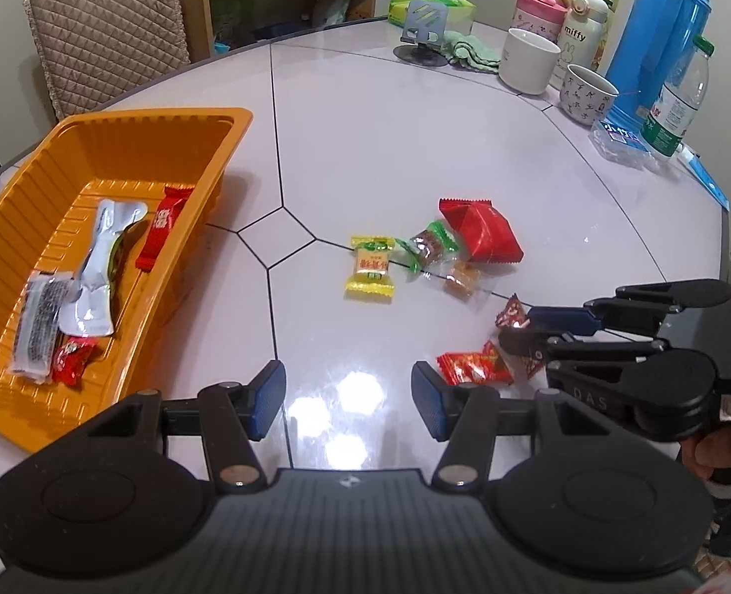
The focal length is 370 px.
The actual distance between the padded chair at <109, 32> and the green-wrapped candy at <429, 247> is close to 102.8 cm.
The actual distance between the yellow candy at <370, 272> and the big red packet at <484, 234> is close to 8.6 cm.
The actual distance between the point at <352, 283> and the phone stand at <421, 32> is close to 42.2 cm.
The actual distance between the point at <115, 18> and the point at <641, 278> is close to 120.0 cm.
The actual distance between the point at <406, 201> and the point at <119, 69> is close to 96.9 cm.
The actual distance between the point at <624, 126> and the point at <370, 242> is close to 52.0 cm.
